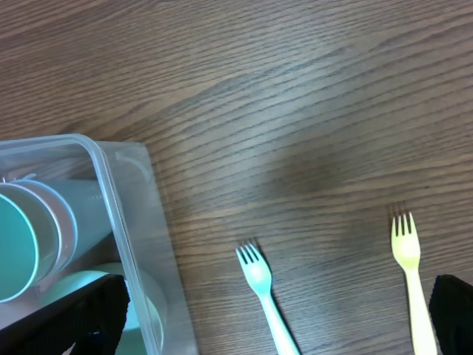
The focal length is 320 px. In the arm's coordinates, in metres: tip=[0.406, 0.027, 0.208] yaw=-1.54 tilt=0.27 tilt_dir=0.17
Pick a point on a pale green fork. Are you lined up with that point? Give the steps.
Pale green fork: pixel (405, 241)
Going straight down, the gripper lands at: (284, 177)
Gap right in the picture ≈ 0.114 m
Gap up in the picture ≈ -0.059 m
Picture right, in the arm's axes = (cos(yaw), sin(yaw)) = (cos(-1.54), sin(-1.54)) = (0.031, -1.000)
Picture up, in the arm's axes = (-sin(yaw), cos(yaw)) = (1.000, 0.031)
Move = gap right × picture right + gap up × picture up = 0.114 × (0.031, -1.000) + (-0.059) × (1.000, 0.031) = (-0.055, -0.116) m
Goal = tip + move = (0.406, 0.027) + (-0.055, -0.116) = (0.351, -0.089) m
Distance to move = √((-0.055)² + (-0.116)²) = 0.128 m
Lined up (within 0.02 m)? 0.128 ≥ 0.02, so no
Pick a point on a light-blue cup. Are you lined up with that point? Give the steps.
Light-blue cup: pixel (8, 227)
Going straight down, the gripper lands at: (284, 177)
Gap right in the picture ≈ -0.181 m
Gap up in the picture ≈ -0.016 m
Picture right, in the arm's axes = (cos(yaw), sin(yaw)) = (cos(-1.54), sin(-1.54)) = (0.031, -1.000)
Picture up, in the arm's axes = (-sin(yaw), cos(yaw)) = (1.000, 0.031)
Move = gap right × picture right + gap up × picture up = -0.181 × (0.031, -1.000) + (-0.016) × (1.000, 0.031) = (-0.022, 0.181) m
Goal = tip + move = (0.406, 0.027) + (-0.022, 0.181) = (0.384, 0.208) m
Distance to move = √((-0.022)² + 0.181²) = 0.182 m
Lined up (within 0.02 m)? 0.182 ≥ 0.02, so no
